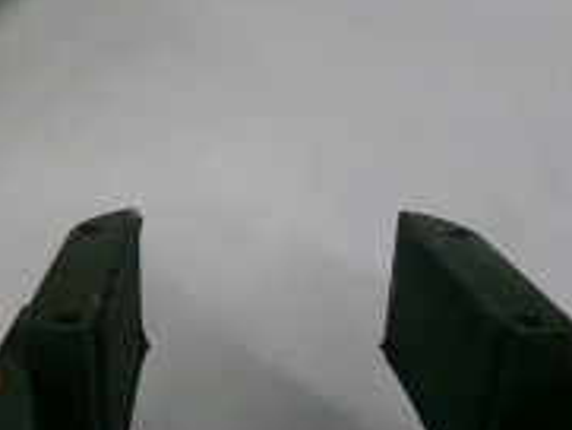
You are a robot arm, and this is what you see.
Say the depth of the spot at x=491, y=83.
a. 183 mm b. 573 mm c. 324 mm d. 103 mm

a.

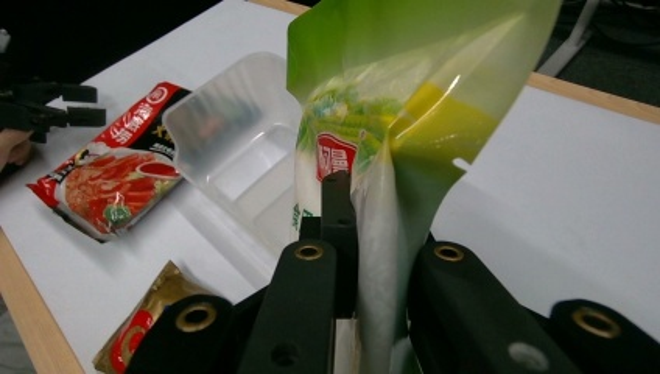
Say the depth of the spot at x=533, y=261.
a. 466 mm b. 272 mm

b.

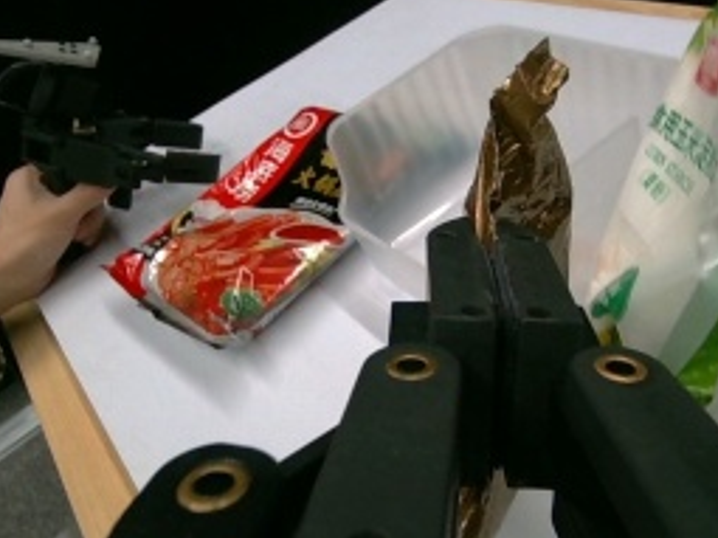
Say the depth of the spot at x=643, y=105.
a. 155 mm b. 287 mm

b.

